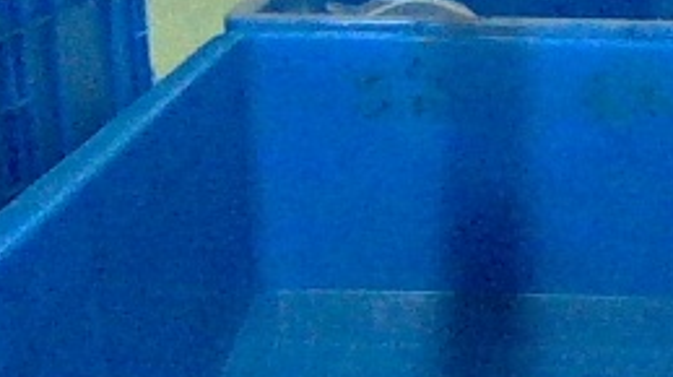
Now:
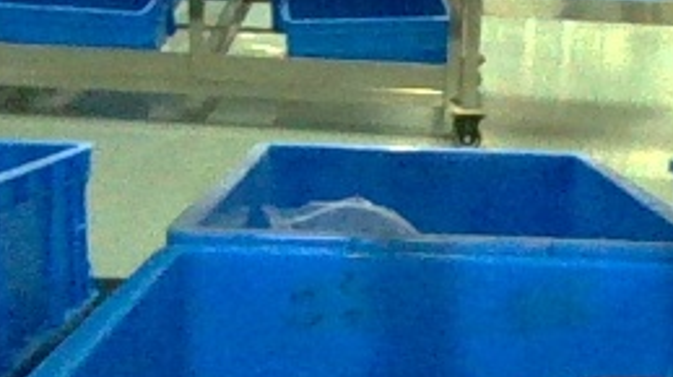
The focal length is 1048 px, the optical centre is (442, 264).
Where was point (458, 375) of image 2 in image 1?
[534, 163]
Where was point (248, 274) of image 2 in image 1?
[309, 61]
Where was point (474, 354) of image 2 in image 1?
[547, 145]
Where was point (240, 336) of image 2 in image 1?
[304, 127]
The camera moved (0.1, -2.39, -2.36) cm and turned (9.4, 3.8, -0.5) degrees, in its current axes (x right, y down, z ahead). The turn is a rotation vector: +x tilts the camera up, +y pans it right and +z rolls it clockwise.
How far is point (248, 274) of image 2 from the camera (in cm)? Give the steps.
Same point in image 1: (309, 61)
Lens distortion: small
Corrected for the turn = (309, 61) rotated by (-9.4, -3.8, 0.5) degrees = (242, 233)
Shift in y = 233 − 274 = -41 px
Pixels from centre = 233 − 264 = -31 px
Depth = (focal length × move down − pixels from centre × move ahead) / shift = (1048 × (-2.39) − (-31) × (-2.36)) / (-41) = (-2504.72 − 73.16) / (-41) = -2577.88 / (-41) = 62.9 cm
